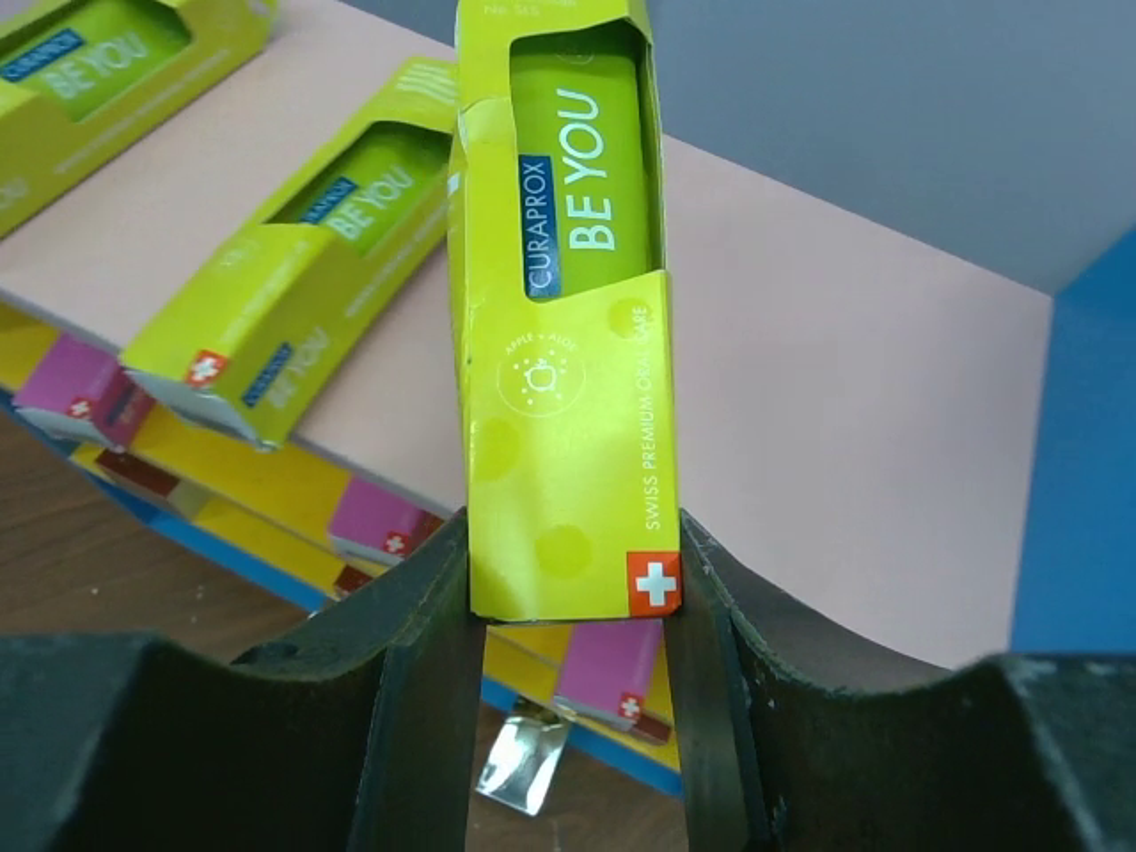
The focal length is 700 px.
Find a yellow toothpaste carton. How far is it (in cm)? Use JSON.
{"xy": [558, 267], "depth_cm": 13.5}
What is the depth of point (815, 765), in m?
0.054
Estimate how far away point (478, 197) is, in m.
0.134
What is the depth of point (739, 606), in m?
0.090
